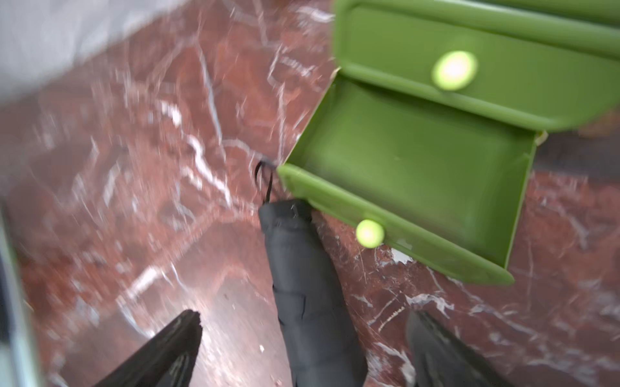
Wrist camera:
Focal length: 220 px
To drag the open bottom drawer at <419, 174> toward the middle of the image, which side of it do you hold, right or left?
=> Left.
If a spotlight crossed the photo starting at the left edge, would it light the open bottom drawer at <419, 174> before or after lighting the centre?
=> After.
